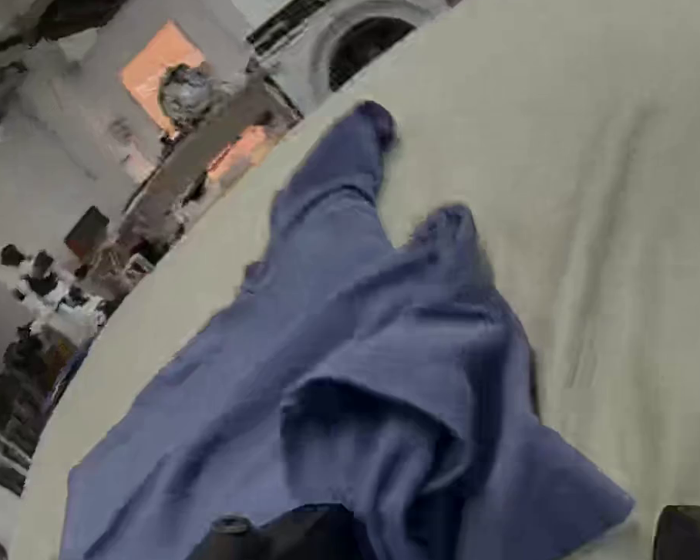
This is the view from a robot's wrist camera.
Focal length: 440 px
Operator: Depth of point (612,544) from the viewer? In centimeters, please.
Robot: Approx. 8.6 centimetres.
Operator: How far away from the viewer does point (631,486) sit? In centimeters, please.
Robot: Approx. 9.2 centimetres.
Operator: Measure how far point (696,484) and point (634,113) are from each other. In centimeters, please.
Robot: Approx. 19.3 centimetres.
